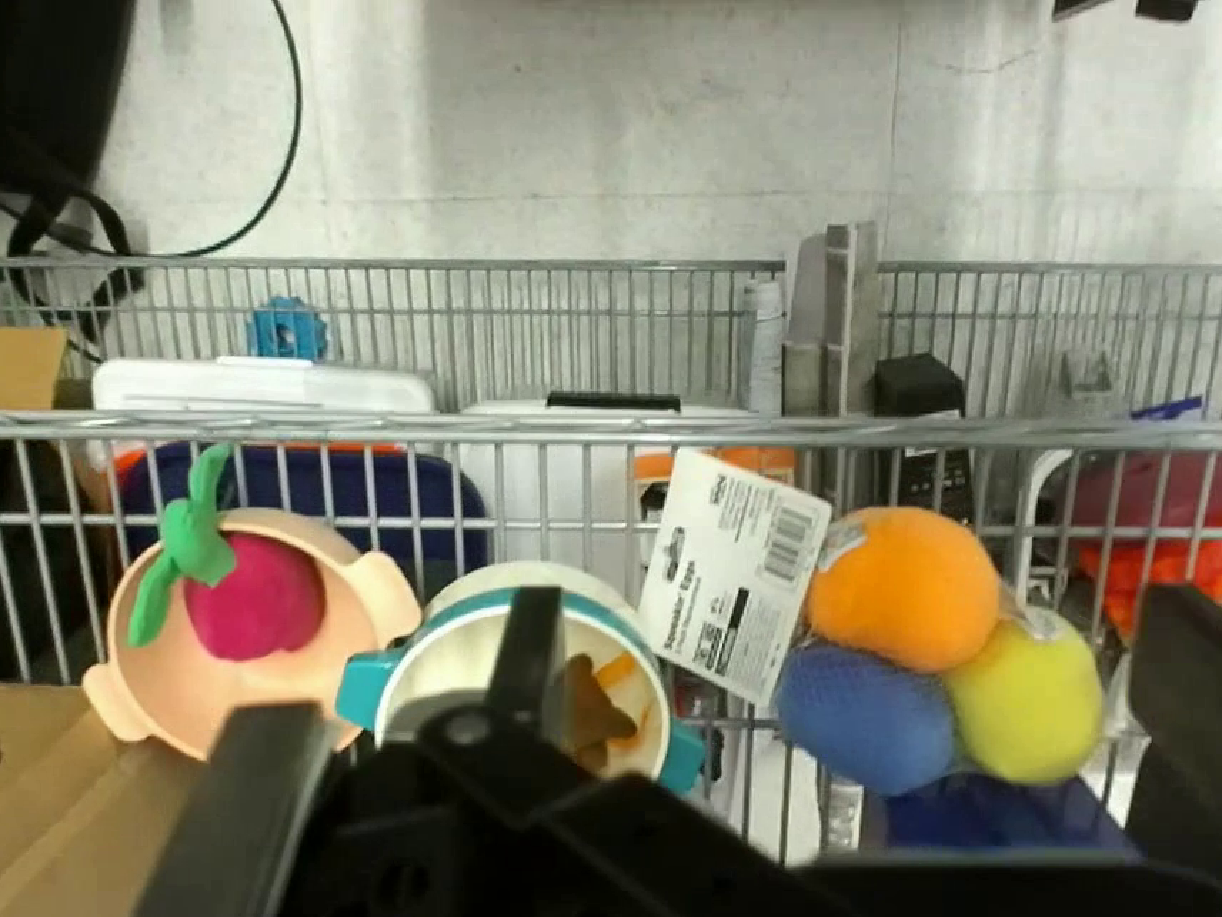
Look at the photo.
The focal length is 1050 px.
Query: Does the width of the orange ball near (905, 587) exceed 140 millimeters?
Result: No
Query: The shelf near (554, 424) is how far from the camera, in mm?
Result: Looks like 490 millimeters.
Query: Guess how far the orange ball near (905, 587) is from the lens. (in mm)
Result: 432 millimeters from the camera.
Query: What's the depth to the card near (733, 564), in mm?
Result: It's 467 millimeters away.
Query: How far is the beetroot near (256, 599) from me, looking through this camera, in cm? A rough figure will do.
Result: The depth is 44 centimeters.
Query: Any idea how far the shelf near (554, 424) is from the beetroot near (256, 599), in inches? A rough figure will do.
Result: Roughly 6 inches in a straight line.
